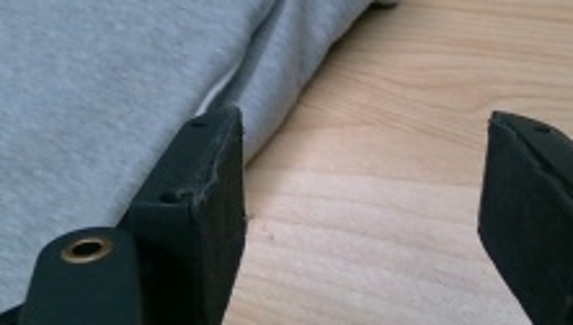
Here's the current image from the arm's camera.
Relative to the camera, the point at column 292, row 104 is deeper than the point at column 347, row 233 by 28 millimeters.
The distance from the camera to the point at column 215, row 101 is 197 millimeters.
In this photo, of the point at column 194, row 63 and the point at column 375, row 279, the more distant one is the point at column 194, row 63.
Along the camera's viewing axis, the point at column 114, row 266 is 70 millimeters out.
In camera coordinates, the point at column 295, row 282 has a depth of 173 millimeters.
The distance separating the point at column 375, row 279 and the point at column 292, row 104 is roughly 73 millimeters.
